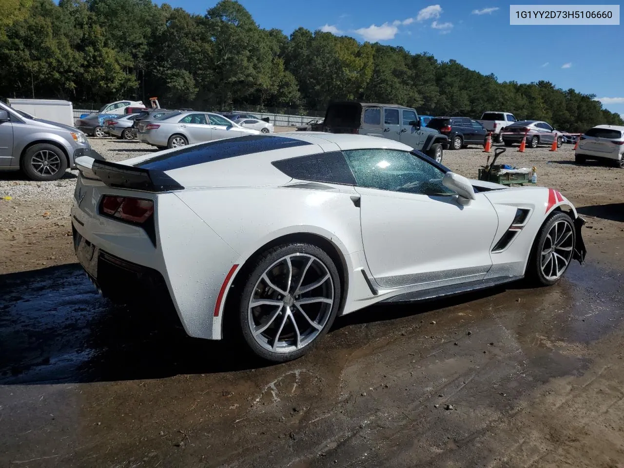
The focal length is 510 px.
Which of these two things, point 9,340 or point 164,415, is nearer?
point 164,415

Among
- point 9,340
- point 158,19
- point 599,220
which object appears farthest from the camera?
point 158,19

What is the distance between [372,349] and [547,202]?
2.37m

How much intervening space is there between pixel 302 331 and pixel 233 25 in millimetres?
66005

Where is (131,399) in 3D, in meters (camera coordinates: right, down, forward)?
(-0.96, 0.89, 2.71)

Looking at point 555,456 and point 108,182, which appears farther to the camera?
point 108,182

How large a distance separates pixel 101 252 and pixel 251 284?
3.02 ft

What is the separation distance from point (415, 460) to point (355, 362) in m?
0.97

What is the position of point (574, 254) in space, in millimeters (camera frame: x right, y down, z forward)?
(2625, 208, 5078)

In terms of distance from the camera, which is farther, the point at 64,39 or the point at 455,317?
the point at 64,39

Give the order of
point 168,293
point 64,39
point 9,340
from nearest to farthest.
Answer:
point 168,293 → point 9,340 → point 64,39

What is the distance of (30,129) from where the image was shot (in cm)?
913

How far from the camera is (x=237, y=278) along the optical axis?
114 inches

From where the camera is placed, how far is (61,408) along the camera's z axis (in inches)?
103

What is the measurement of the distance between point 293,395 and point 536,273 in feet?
9.61

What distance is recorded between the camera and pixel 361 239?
3336 millimetres

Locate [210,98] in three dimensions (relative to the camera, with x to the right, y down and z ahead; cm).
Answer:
(-1287, -1728, 6450)

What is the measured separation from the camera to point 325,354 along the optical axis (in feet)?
11.0

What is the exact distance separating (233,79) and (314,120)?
16070 mm

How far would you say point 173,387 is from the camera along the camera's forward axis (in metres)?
2.86

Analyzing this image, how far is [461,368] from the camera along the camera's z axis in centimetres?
325

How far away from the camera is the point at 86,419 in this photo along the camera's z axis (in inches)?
99.7

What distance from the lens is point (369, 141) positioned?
12.7ft
